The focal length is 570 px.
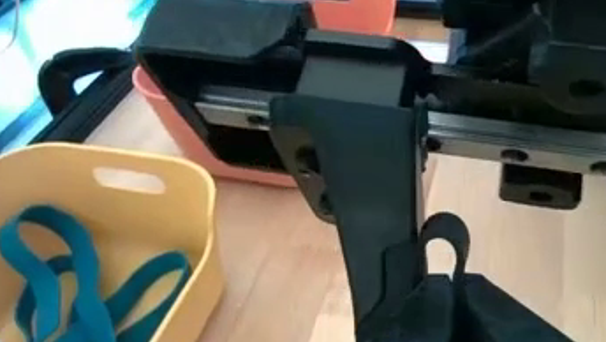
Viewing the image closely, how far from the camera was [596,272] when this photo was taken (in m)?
0.32

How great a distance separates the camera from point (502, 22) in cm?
11.6

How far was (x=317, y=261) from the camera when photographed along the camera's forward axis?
1.197 ft

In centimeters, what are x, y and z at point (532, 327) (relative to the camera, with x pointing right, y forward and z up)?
(3.2, 7.4, -2.2)

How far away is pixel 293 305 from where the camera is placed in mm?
343

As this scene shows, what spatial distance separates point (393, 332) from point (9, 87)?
259.4 centimetres

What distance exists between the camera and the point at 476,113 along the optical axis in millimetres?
125

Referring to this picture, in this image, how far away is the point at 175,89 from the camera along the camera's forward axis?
0.14m

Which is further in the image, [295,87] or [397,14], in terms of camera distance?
[397,14]

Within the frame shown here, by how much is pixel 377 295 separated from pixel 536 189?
0.06 meters

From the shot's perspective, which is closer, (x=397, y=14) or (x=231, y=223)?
(x=231, y=223)

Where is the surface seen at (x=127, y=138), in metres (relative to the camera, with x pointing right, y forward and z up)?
(-0.139, 0.497, 0.026)

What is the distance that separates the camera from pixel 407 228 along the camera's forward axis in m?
0.11

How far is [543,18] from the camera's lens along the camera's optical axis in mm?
107

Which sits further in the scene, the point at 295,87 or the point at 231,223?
the point at 231,223

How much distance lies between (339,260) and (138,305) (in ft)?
0.40

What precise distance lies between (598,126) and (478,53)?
0.03m

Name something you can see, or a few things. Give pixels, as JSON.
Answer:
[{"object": "black rubber band", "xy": [446, 244]}]
